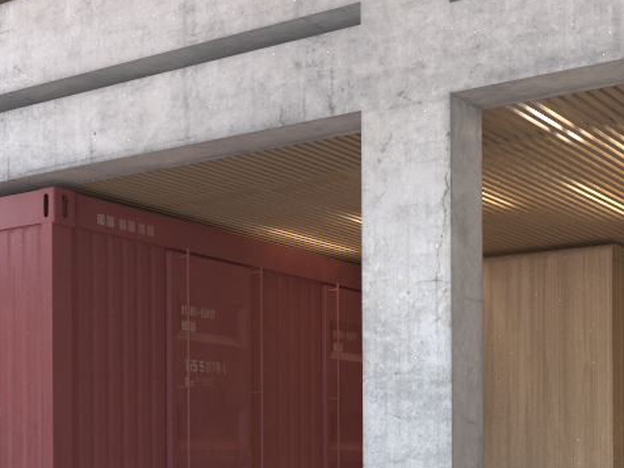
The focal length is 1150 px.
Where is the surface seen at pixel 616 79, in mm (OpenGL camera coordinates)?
(1450, 725, -5615)

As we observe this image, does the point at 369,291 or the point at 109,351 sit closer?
the point at 369,291

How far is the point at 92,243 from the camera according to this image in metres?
7.90

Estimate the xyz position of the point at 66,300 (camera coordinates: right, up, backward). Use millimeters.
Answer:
(-1570, -438, -7604)

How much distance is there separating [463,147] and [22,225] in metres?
3.22

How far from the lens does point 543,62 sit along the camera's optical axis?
18.3 feet

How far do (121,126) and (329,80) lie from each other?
151 centimetres

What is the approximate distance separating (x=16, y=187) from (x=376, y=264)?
303cm

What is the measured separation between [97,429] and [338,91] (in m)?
2.92

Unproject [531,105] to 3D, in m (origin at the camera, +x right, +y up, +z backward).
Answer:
(1.12, 0.64, -6.04)

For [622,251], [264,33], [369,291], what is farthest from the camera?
[622,251]

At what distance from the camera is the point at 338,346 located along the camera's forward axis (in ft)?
32.1

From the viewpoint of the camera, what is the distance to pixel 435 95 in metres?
5.91

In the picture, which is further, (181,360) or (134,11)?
(181,360)

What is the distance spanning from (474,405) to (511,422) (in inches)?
158

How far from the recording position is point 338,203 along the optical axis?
27.3 feet

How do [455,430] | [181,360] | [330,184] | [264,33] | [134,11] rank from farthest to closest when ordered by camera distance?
[181,360], [330,184], [134,11], [264,33], [455,430]

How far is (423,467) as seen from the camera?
5.60m

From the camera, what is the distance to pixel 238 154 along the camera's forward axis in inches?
277

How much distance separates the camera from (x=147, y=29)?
7179 millimetres

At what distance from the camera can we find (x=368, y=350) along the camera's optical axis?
5.90 metres

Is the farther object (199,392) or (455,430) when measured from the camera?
(199,392)

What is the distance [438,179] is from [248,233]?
3.72 metres
